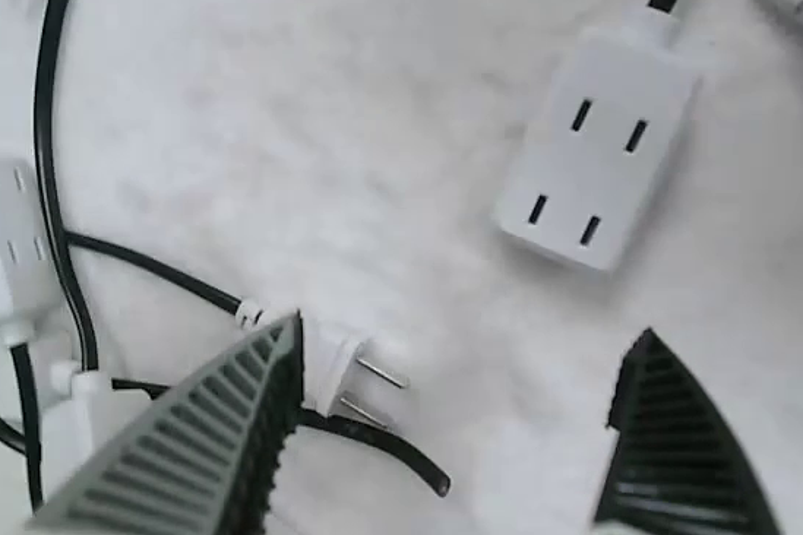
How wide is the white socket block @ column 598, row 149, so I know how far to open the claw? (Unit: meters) About 0.029 m, judging by the image.
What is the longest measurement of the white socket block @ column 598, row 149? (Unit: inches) Estimated 2.0 in.
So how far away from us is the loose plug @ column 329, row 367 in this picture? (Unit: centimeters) 18.4 cm or so.
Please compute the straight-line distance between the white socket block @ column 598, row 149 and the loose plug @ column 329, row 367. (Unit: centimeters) Around 9.1 cm.
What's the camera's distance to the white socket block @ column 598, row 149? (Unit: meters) 0.149 m.
